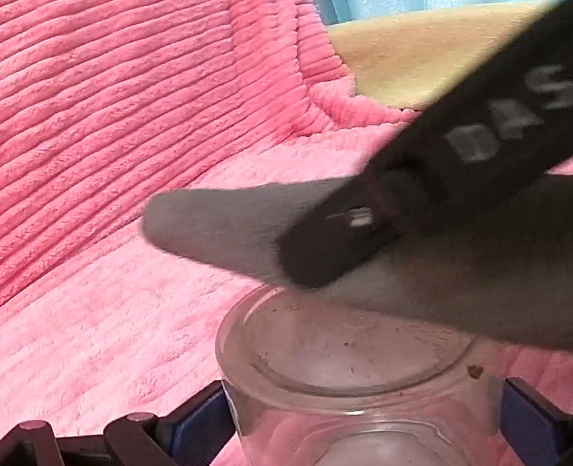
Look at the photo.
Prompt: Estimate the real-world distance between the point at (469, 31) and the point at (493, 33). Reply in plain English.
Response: 3.2 centimeters

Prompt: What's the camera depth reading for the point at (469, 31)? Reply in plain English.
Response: The depth is 55.9 centimeters.

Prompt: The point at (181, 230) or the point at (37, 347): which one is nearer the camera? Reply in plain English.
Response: Looks like the point at (181, 230).

